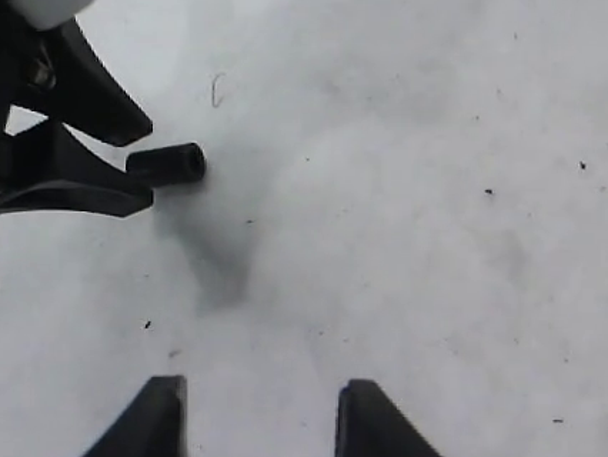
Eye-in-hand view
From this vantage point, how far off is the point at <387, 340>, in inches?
10 in
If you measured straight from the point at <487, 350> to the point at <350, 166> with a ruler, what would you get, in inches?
4 in
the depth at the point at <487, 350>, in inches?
10 in
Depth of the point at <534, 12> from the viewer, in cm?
29 cm
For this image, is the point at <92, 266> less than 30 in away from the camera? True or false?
true
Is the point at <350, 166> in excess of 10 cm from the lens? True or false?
true
